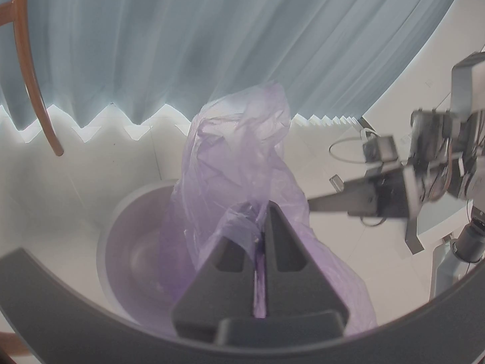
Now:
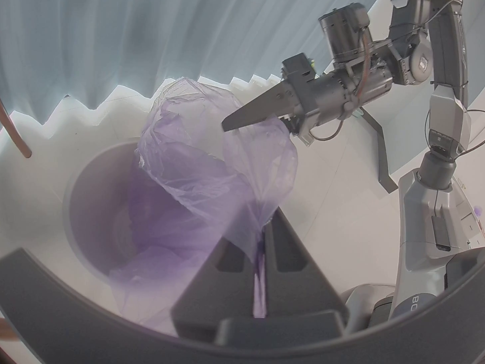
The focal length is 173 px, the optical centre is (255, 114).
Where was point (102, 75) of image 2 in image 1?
[153, 93]
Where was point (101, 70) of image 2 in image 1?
[154, 88]
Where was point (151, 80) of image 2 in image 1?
[199, 106]
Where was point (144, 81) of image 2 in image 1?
[193, 106]
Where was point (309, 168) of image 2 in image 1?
[340, 220]
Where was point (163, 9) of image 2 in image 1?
[226, 41]
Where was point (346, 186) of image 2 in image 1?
[373, 243]
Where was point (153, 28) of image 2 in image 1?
[212, 58]
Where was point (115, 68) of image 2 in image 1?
[167, 88]
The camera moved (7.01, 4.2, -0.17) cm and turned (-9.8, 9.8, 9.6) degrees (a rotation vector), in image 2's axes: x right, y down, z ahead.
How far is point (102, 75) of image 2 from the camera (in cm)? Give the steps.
Match in image 1: (153, 93)
Lens distortion: too large to triangulate
Depth by eye ~ 47.0 cm
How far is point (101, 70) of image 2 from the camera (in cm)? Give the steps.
Match in image 1: (154, 88)
Lens distortion: too large to triangulate
Depth by eye ~ 45.5 cm
